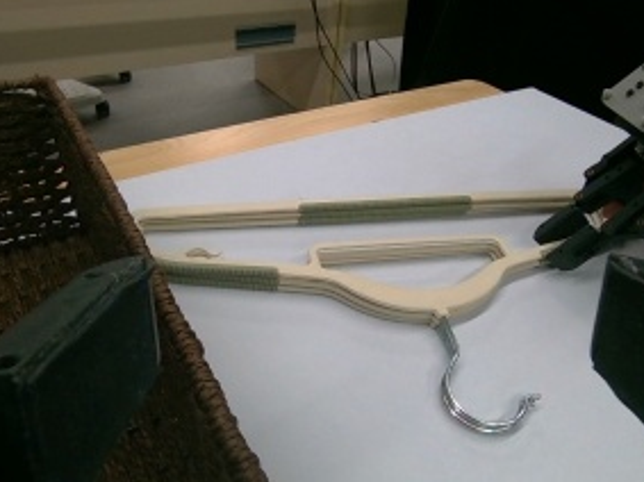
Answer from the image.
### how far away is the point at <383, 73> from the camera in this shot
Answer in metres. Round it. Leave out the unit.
2.02

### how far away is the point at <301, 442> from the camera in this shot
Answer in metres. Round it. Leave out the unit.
0.26

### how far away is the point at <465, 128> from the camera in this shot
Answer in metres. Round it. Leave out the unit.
0.58

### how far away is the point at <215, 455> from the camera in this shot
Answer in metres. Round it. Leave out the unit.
0.14

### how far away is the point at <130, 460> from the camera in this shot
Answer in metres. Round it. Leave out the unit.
0.24

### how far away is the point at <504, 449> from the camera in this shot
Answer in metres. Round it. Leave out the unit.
0.26

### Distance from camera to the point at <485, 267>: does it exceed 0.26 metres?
yes

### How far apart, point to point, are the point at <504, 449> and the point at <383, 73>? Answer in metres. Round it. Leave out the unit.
1.94

